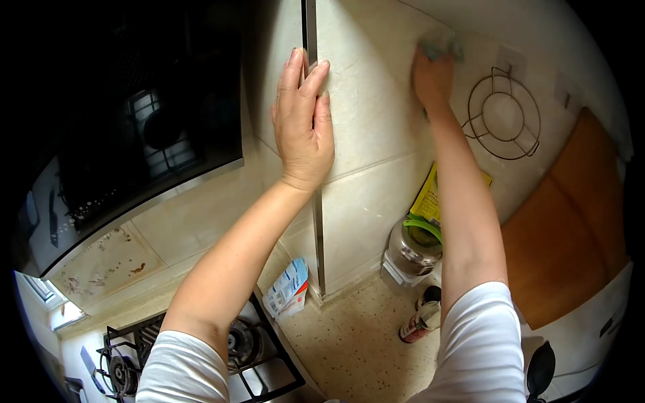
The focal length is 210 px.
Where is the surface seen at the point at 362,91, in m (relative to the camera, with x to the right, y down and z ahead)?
(0.046, -0.143, 0.221)

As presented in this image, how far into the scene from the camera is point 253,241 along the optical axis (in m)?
0.207

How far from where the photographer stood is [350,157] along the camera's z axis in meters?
0.277

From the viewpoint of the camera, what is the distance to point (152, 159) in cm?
58.1

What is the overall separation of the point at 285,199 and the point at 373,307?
0.458 m

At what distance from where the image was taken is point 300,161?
0.207m

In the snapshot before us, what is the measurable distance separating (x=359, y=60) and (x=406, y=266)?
1.455 ft

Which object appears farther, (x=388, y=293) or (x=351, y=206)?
(x=388, y=293)

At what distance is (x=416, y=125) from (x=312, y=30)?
241mm

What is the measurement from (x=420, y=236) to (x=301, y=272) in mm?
290

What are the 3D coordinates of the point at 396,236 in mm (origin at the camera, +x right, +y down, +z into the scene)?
(161, 65, 449)

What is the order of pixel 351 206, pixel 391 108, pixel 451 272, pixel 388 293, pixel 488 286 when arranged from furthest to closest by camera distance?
pixel 388 293
pixel 351 206
pixel 391 108
pixel 451 272
pixel 488 286

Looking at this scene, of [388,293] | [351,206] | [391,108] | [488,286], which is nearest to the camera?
[488,286]

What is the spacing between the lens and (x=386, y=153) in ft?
1.045

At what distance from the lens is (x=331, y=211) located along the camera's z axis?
0.322m

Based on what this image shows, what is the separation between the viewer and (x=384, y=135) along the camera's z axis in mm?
288

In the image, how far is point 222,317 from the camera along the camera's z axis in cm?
18.8

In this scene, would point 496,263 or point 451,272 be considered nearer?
point 496,263

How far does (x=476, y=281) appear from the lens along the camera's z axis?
0.157 meters

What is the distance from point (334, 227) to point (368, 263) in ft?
0.796

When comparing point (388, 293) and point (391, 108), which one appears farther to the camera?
point (388, 293)

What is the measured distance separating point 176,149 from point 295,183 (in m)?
0.731

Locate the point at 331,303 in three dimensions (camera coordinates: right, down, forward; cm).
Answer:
(1.7, 26.6, 53.6)
